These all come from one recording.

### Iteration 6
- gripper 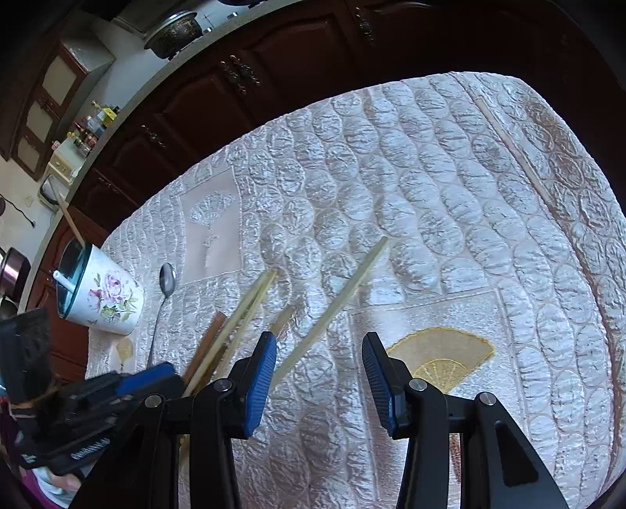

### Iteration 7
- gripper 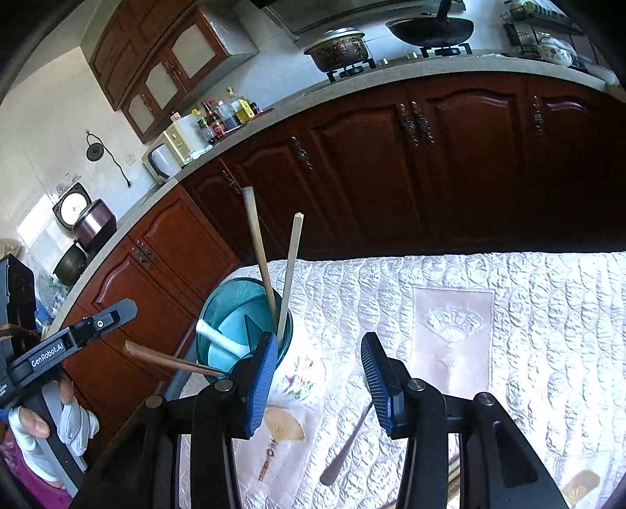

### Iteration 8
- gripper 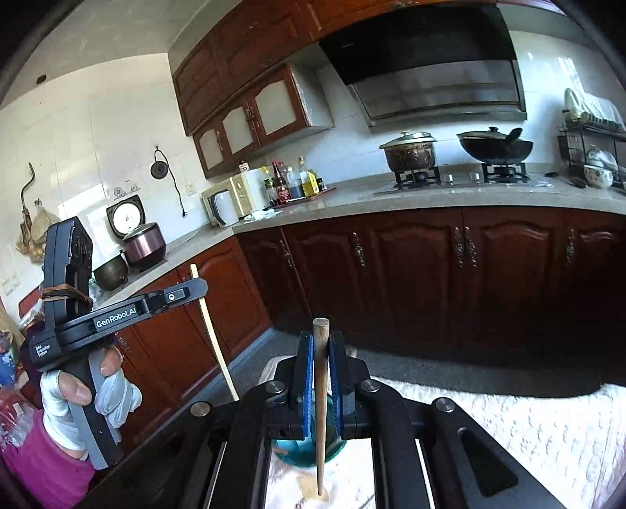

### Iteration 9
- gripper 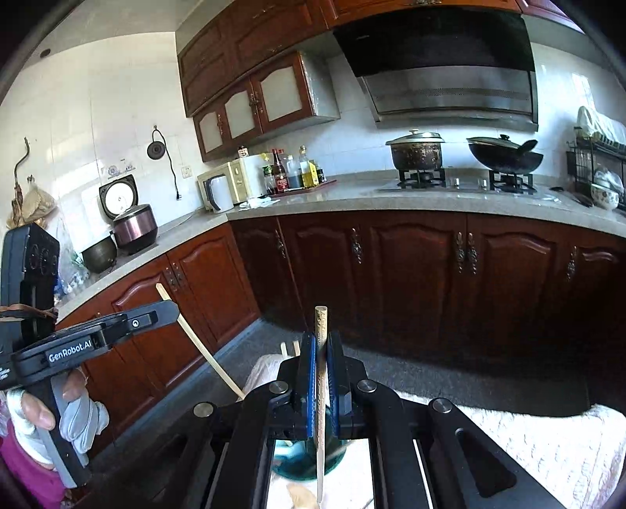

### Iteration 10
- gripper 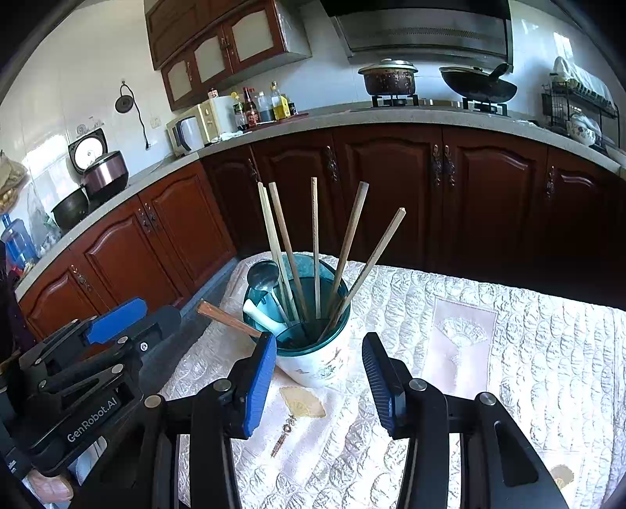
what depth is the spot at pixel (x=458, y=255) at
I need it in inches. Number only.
33.9
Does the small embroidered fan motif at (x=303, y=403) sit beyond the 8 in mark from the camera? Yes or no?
yes
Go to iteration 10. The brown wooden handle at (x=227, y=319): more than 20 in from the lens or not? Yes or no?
no
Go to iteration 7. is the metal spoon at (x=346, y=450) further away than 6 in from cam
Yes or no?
yes
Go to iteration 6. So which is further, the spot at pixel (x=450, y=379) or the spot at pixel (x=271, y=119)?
spot at pixel (x=271, y=119)
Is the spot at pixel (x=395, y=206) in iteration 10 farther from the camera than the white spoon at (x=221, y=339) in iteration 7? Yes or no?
yes
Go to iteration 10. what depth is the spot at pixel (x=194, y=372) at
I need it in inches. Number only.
13.5
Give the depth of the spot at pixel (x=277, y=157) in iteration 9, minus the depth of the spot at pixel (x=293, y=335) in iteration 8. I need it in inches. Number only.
-11.2
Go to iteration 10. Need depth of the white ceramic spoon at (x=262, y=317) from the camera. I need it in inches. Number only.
10.7
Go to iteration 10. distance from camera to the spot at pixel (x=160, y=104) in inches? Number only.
44.7
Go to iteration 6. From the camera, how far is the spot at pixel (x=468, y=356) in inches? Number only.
4.7
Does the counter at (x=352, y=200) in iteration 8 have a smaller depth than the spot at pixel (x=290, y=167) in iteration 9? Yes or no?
yes
